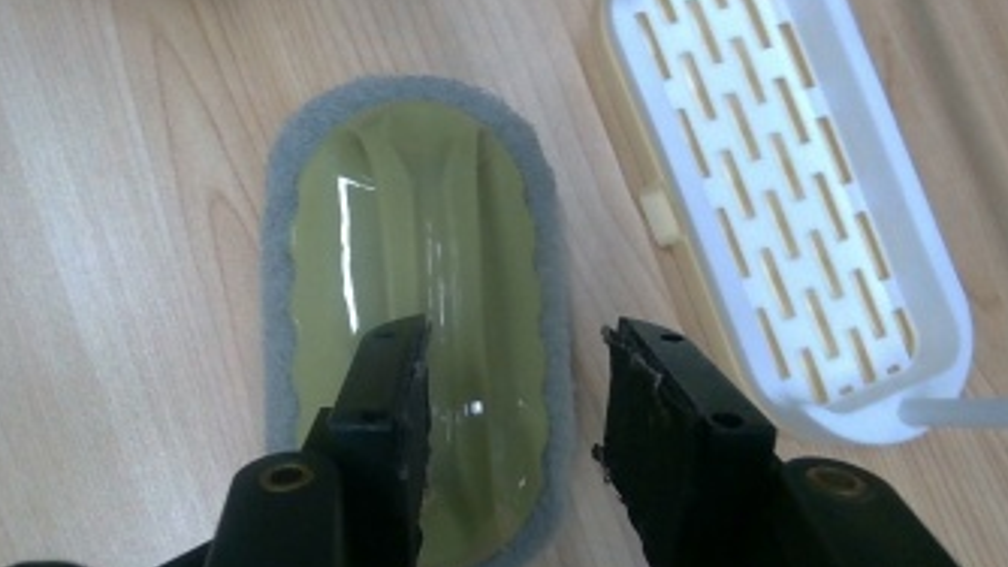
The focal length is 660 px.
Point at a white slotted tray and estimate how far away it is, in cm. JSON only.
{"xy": [777, 170], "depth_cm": 19.8}
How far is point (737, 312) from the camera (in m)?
0.190
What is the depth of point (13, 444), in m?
0.172
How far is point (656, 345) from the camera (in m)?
0.093
